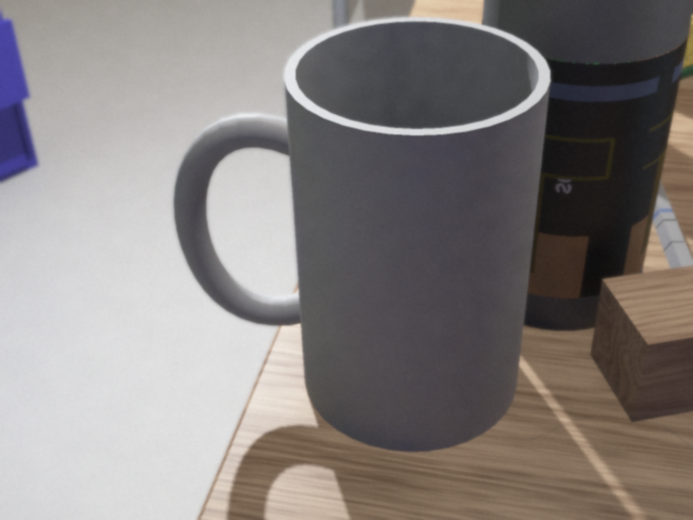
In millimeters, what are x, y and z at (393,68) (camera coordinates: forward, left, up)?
(299, -14, 58)

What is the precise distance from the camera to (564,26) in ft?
0.921

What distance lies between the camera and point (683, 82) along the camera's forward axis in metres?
0.496

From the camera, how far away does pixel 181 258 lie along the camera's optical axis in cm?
165.5

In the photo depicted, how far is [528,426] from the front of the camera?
12.18 inches

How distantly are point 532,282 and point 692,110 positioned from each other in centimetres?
18.9

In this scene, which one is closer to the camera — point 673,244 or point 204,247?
point 204,247

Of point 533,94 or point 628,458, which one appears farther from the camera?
point 628,458

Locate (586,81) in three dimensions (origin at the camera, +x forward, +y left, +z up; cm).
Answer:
(28.8, -7.1, 5.3)

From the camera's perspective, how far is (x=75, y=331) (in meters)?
1.510

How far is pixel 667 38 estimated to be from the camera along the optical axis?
0.286 m

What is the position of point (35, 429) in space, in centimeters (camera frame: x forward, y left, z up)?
(134.6, 42.7, -23.2)

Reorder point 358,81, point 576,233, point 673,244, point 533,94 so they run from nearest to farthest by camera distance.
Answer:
point 533,94 < point 358,81 < point 576,233 < point 673,244

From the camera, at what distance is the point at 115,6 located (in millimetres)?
2552

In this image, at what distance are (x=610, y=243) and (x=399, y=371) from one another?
0.301 ft

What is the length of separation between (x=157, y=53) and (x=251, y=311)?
2106 mm

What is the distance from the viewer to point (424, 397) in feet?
0.946

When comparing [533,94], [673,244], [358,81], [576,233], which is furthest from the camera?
[673,244]

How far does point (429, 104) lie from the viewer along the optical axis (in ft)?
1.005

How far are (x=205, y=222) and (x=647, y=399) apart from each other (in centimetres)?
14.7

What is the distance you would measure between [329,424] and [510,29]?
0.134 meters

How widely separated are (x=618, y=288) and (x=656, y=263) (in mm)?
71
